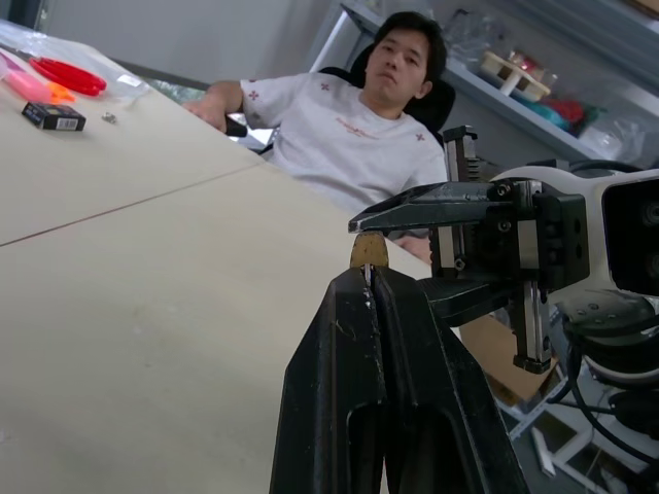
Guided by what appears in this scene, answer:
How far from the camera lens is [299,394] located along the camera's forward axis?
0.061 m

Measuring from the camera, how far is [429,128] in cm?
94.3

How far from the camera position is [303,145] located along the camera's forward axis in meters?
0.926

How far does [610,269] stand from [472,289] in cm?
5.4

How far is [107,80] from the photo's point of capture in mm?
570

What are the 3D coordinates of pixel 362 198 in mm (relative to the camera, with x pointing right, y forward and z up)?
(74, 906, 112)

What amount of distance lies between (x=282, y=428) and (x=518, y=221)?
124 millimetres

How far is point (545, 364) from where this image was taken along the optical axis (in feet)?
0.475

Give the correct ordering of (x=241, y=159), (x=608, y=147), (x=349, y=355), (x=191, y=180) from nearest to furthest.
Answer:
(x=349, y=355) → (x=191, y=180) → (x=241, y=159) → (x=608, y=147)

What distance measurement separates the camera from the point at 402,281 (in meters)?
0.083

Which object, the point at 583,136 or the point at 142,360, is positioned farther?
the point at 583,136

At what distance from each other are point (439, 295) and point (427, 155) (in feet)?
2.700

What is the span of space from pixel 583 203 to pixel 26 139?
1.346 feet

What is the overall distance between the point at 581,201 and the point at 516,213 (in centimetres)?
2.6

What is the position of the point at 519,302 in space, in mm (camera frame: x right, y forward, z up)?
(71, 153, -20)

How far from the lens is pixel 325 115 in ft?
3.013

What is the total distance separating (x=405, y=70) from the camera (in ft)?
2.915

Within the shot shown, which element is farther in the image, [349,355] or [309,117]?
[309,117]

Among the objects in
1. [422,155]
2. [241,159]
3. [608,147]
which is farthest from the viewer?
[608,147]

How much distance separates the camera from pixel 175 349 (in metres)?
0.241

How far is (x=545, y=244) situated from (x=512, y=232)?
0.012 meters

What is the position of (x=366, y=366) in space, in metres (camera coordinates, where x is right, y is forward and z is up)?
(0.006, 0.062, -0.018)

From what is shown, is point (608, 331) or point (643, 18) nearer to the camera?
point (608, 331)
